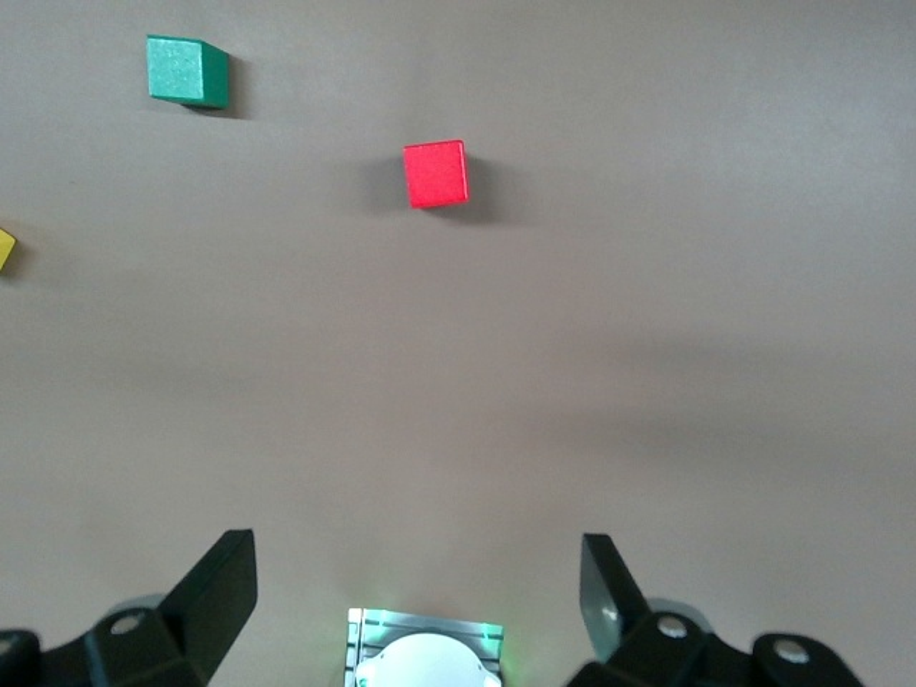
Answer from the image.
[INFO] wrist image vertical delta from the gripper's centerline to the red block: 17 centimetres up.
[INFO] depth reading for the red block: 45 centimetres.
